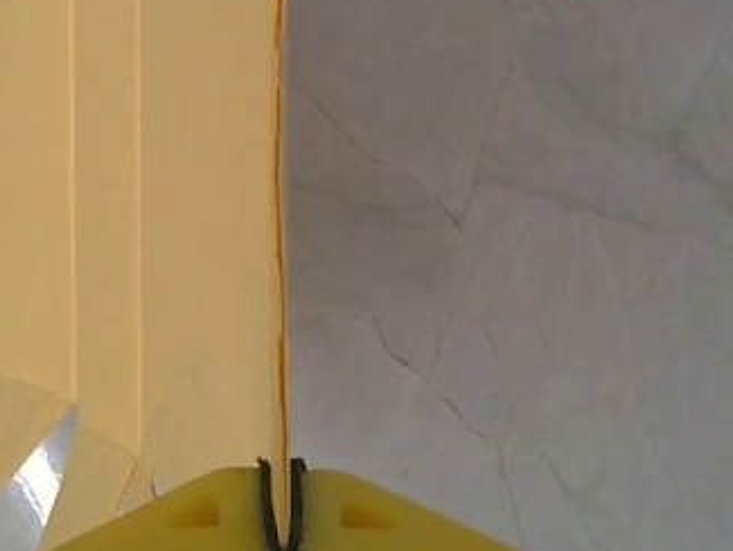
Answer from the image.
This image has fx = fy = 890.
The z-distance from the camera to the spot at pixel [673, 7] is 320 millimetres.
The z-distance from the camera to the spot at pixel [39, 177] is 278 millimetres.
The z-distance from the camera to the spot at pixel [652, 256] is 327 millimetres.
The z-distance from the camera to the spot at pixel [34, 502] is 326 millimetres.
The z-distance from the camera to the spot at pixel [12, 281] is 286 millimetres.
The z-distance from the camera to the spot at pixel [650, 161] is 324 millimetres.
